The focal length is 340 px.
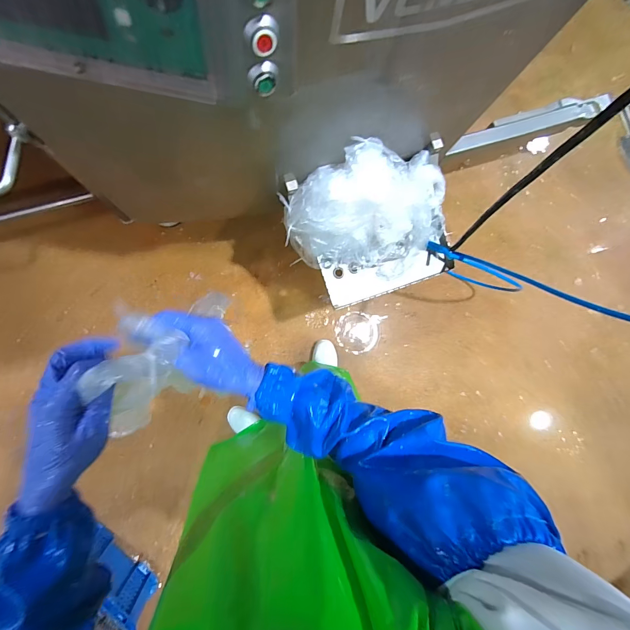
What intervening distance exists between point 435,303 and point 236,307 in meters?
0.87

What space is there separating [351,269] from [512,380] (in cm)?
104.3

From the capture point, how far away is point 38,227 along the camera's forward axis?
127.6 cm

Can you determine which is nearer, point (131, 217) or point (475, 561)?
point (475, 561)

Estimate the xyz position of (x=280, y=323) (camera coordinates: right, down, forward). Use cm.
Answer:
(-14.5, 3.5, 140.2)

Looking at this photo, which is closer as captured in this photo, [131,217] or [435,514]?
[435,514]

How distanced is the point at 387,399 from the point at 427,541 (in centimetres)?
124.9

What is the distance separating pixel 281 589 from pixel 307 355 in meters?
1.16

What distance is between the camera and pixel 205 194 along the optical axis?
132.1 cm

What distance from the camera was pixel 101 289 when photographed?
131.1 centimetres

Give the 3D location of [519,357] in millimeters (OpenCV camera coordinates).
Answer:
(942, 194, 1555)

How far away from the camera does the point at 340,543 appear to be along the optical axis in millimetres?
281

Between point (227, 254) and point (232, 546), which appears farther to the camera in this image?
point (227, 254)

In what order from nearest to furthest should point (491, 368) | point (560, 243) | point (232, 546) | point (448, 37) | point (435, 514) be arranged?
point (435, 514)
point (232, 546)
point (448, 37)
point (491, 368)
point (560, 243)

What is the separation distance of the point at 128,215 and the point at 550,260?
1924 mm

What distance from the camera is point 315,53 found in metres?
0.48

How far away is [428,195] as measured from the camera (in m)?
1.04

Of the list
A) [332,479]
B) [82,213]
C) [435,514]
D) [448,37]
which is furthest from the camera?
[82,213]

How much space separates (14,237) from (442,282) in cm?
174.4

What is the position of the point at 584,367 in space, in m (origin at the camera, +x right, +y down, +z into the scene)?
(1.301, 0.255, 1.631)

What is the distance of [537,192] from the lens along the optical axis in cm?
171.1

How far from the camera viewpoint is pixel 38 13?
0.36 m

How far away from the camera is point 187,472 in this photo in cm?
132.0
